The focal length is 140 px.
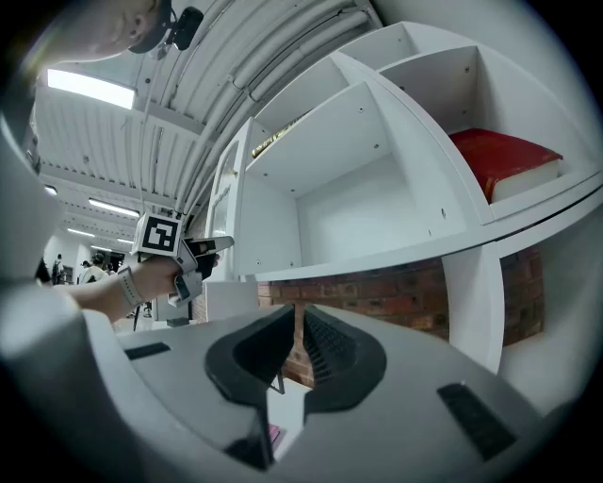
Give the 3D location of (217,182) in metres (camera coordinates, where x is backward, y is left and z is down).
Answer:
(-0.597, 0.399, -0.257)

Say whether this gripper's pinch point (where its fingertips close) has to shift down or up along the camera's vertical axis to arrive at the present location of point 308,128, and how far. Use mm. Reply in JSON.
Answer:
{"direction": "up", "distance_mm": 304}

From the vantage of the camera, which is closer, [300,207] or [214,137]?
[300,207]

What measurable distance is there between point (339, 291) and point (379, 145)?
0.471 meters

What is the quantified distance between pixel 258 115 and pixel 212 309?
79.9cm

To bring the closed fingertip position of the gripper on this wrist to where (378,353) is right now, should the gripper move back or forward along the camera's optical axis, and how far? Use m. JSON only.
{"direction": "back", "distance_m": 0.059}

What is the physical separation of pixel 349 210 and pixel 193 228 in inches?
113.97

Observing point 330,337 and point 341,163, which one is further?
point 341,163

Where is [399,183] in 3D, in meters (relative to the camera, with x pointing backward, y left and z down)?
(-0.334, -0.271, -0.146)

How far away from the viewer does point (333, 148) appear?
1.138ft

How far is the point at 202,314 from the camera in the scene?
138.4 centimetres

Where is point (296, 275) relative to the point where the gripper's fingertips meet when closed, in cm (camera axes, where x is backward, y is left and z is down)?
(-9.5, 0.0, 0.4)

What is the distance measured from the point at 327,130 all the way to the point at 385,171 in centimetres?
20.8

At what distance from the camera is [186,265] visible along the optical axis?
0.196 metres

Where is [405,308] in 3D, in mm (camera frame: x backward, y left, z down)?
(-323, -293, 203)

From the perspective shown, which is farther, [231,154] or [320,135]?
[231,154]

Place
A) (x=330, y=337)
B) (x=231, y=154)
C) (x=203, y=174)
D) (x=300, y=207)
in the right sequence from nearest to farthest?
(x=330, y=337) → (x=300, y=207) → (x=231, y=154) → (x=203, y=174)

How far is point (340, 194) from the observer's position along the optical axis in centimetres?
44.9

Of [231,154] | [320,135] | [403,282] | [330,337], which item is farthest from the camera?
[231,154]

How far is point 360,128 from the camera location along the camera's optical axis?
284 mm

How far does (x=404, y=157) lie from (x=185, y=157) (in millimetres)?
2393

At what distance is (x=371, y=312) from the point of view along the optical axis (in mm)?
381

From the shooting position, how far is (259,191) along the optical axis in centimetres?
42.7

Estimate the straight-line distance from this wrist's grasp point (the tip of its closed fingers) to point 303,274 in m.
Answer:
0.088

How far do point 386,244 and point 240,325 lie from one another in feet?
1.225

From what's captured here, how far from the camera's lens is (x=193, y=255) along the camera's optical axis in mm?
225

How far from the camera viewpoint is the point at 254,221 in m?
0.389
